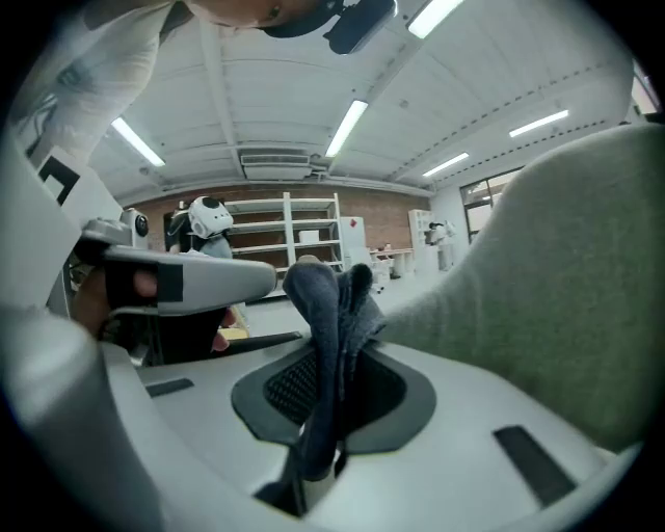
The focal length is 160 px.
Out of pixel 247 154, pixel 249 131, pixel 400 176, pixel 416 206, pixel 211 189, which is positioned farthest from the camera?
pixel 416 206

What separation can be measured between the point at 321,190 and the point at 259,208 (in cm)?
156.8

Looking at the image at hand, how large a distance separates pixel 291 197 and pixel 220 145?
71.57 inches

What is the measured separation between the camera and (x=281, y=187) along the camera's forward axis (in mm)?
3335

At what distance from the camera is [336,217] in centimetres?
318.3

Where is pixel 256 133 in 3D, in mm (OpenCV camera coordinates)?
(-1365, -2153, 2016)

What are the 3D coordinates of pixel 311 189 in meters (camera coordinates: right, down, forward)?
(-0.639, -1.755, 3.585)

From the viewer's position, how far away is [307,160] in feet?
9.093

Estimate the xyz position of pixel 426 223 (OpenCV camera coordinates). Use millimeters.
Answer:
(2833, -1205, 4535)

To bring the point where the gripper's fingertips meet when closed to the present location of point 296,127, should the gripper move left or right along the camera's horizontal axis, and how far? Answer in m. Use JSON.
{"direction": "left", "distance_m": 0.667}

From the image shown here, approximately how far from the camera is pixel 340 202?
384.0 cm

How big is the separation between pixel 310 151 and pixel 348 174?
1.464m

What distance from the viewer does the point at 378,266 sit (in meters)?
3.162

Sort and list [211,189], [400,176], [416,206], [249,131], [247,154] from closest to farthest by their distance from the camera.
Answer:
[249,131], [247,154], [211,189], [400,176], [416,206]

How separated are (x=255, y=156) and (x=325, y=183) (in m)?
1.709

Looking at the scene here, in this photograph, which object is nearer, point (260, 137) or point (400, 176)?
point (260, 137)

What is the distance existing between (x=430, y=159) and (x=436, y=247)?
96.76 inches

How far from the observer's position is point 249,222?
3.042 metres

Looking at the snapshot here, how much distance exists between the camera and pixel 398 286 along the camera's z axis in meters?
3.029

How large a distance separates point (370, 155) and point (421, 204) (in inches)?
109.04

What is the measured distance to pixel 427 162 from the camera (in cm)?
301.3

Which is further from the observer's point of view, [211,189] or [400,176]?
[400,176]

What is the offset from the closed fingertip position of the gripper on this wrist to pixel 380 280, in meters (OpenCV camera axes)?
(0.969, 0.354, 3.289)

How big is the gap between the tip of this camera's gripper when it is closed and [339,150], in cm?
300.2

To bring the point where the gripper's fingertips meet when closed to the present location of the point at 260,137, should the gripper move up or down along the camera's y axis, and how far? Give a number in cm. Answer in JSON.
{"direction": "up", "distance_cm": 220.5}

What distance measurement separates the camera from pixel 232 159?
2.502m
